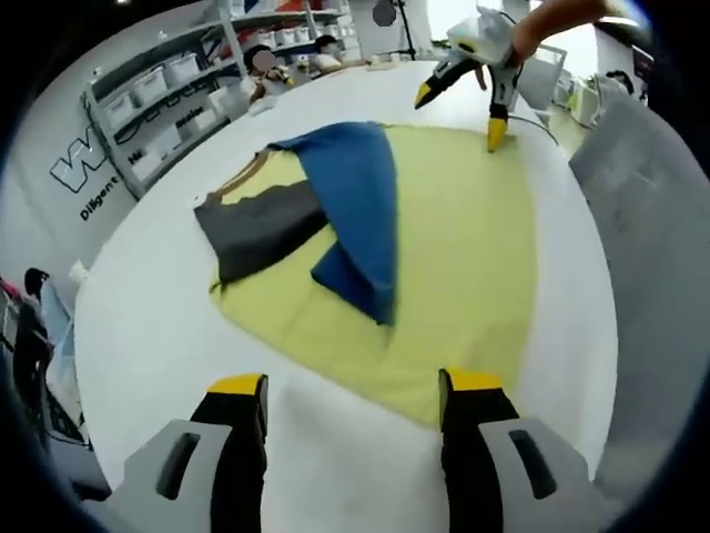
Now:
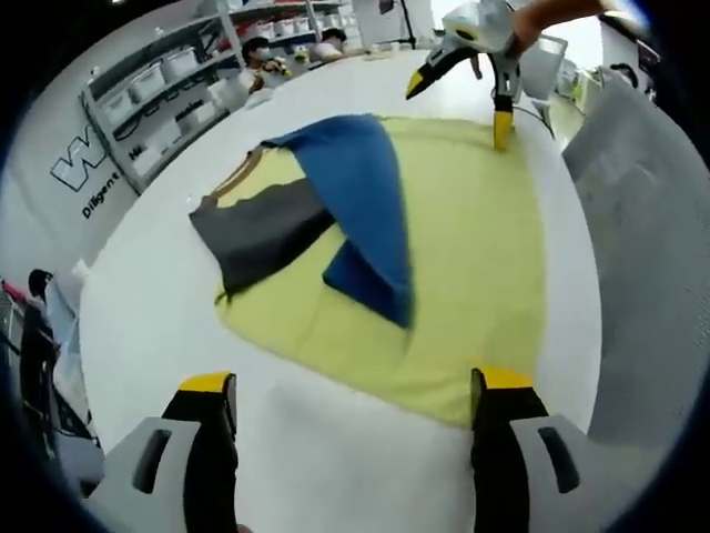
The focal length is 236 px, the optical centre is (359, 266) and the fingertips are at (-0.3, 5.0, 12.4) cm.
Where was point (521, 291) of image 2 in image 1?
[510, 294]
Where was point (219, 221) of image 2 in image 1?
[222, 216]
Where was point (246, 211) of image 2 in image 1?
[249, 208]
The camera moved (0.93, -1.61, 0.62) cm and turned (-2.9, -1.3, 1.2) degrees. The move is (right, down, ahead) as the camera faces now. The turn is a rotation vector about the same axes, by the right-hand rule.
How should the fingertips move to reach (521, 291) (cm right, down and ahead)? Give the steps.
Same point in image 1: (510, 294)
Lens distortion: too large to triangulate
Estimated depth ≈ 13.4 cm
Right of the camera ≈ 11.2 cm
Down from the camera ≈ 1.8 cm
Offset = (right, down, depth) - fingertips = (11.2, 1.8, 13.4) - (-0.3, 5.0, 12.4) = (11.5, -3.2, 1.0) cm
Between the fingers? no
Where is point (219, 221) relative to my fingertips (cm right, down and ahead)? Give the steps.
Same point in image 1: (222, 216)
Lens distortion: noticeable, but triangulation still works here
With the camera's turn undone = (222, 216) rotated by (2.9, 1.3, -1.2) degrees = (226, 207)
Parallax in y = 207 - 221 = -14 px
Pixels from centre = 207 - 266 = -59 px
Depth = (focal length * move down - pixels from centre * move ahead) / parallax = (236 * (-1.61) - (-59) * 0.62) / (-14) = (-379.96 - (-36.58)) / (-14) = -343.38 / (-14) = 24.5 cm
Right of the camera ≈ -16.9 cm
Down from the camera ≈ -5.4 cm
Offset = (right, down, depth) - fingertips = (-16.9, -5.4, 24.5) - (-0.3, 5.0, 12.4) = (-16.6, -10.4, 12.1) cm
Between the fingers? no
